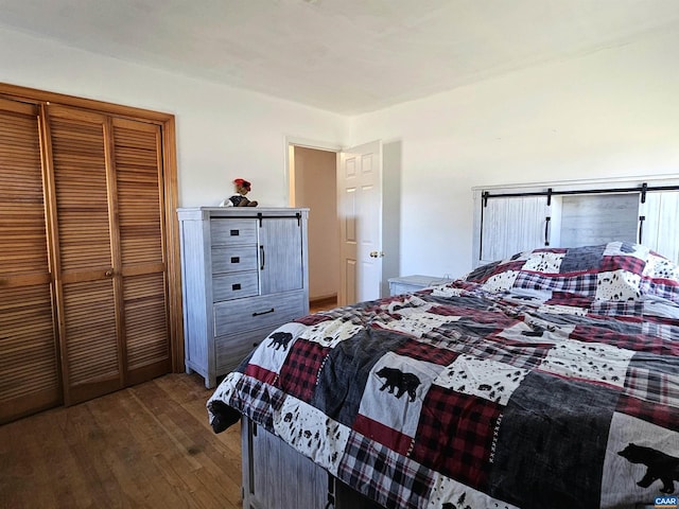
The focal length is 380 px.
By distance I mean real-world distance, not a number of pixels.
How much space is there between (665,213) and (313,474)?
2.51m

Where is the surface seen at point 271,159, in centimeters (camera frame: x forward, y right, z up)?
(357, -64, 88)

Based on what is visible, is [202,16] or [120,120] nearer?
[202,16]

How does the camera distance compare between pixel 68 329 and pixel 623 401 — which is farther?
pixel 68 329

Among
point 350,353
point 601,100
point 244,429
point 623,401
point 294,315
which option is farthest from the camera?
point 294,315

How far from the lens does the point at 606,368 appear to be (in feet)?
3.51

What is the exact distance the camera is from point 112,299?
9.11 feet

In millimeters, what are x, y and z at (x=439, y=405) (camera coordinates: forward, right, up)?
(1017, 266, -400)

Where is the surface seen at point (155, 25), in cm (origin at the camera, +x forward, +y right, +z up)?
(222, -106, 132)

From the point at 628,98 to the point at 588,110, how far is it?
225 mm

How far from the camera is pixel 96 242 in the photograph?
268cm

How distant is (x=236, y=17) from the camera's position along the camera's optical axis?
2.10 metres

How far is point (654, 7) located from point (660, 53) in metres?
0.42

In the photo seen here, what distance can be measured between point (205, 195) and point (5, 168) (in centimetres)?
125

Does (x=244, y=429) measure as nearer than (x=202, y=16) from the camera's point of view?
Yes

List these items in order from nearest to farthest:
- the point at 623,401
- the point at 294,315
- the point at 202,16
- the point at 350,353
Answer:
the point at 623,401 < the point at 350,353 < the point at 202,16 < the point at 294,315

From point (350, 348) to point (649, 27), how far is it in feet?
8.64

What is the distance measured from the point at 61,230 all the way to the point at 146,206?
0.58 meters

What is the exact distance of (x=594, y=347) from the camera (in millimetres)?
1244

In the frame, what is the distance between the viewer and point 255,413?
1442 millimetres

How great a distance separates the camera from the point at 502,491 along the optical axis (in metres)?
0.86

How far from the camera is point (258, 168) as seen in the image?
11.5 ft

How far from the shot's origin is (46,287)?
2.50 metres
